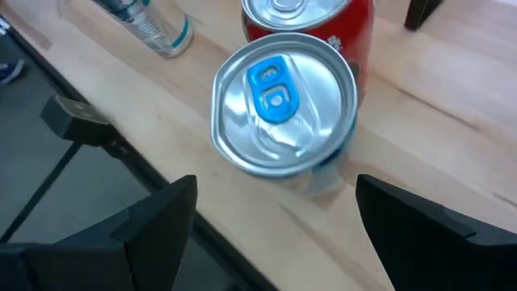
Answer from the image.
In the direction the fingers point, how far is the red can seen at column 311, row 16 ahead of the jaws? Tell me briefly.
The red can seen at column 311, row 16: 2.6 cm.
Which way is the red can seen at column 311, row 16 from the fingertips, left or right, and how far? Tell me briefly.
Approximately 1.2 cm right.
